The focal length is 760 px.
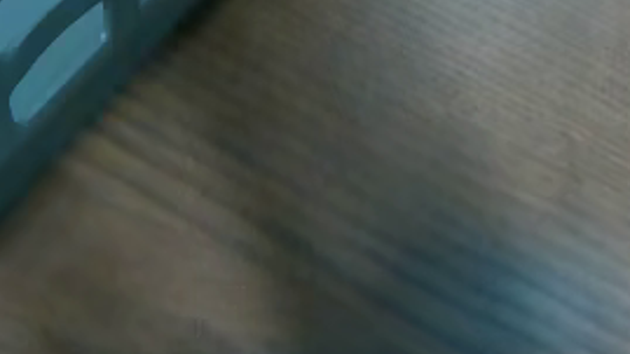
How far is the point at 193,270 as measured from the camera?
0.620 ft

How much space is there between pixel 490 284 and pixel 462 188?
0.094 feet

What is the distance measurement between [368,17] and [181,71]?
2.23 inches

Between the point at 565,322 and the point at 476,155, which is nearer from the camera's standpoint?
the point at 565,322

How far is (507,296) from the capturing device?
19.5cm

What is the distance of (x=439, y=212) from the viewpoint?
0.672ft

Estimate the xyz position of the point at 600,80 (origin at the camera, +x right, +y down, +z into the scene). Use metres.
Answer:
(0.091, -0.031, 0.234)

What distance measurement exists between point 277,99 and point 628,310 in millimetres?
112

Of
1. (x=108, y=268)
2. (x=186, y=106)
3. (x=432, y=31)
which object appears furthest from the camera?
(x=432, y=31)

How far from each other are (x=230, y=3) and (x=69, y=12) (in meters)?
0.080

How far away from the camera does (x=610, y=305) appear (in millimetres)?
197

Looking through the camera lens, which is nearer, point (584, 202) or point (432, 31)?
point (584, 202)

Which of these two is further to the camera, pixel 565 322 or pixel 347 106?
pixel 347 106

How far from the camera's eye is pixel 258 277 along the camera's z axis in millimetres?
190

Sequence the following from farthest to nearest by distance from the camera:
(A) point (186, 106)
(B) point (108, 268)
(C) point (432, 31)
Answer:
(C) point (432, 31)
(A) point (186, 106)
(B) point (108, 268)

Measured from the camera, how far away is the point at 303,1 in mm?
231

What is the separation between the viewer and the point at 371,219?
0.660 feet

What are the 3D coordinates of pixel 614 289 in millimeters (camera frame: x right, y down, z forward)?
(83, 31, 200)

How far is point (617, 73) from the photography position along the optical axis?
0.236 metres

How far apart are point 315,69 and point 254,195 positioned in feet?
0.142

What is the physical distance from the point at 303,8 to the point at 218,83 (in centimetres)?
3.6

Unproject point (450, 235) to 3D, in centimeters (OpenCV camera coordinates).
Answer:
(3.6, 1.6, 20.2)

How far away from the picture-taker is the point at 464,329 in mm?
190
